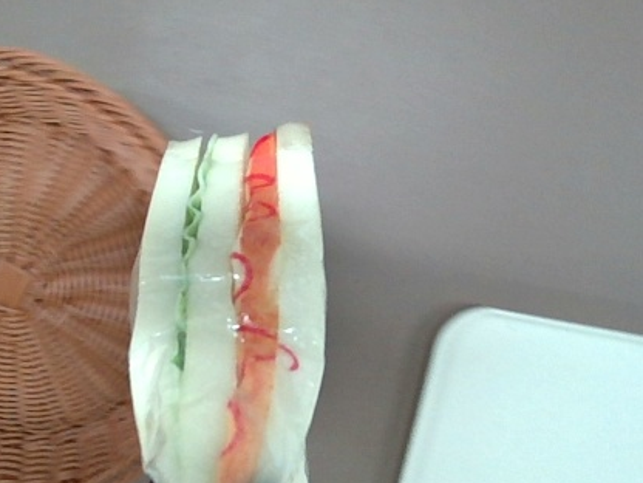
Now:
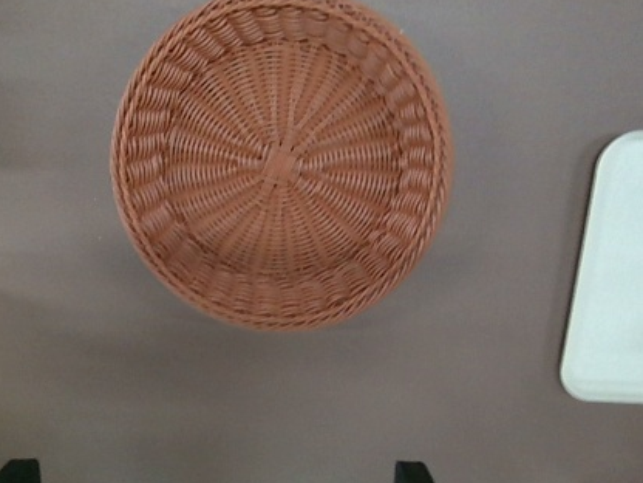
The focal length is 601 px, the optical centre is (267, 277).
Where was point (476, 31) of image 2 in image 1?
hidden
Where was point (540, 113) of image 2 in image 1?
[370, 264]
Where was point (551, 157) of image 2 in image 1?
[380, 321]
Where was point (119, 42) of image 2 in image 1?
out of view
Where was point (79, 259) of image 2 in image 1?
out of view
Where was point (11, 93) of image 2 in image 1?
out of view
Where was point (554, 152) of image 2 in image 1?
[384, 316]
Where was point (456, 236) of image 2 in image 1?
hidden
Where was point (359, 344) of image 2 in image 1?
out of view
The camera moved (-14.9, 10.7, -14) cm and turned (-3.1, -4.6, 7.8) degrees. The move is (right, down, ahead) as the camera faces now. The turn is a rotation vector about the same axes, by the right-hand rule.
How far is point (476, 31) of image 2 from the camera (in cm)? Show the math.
In image 1: hidden, so can't triangulate
Depth ≈ 52.9 cm
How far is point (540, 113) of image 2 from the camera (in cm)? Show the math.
In image 1: (370, 264)
Lens distortion: small
Corrected for the turn = (370, 264) rotated by (3.1, 4.6, -7.8) degrees = (416, 213)
Parallax in x = 416 − 540 = -124 px
Pixels from centre = 416 − 267 = 149 px
Depth = (focal length × move right − pixels from centre × move ahead) ÷ parallax = (601 × (-14.9) − 149 × (-14)) ÷ (-124) = (-8954.9 − (-2086)) ÷ (-124) = -6868.9 ÷ (-124) = 55.4 cm
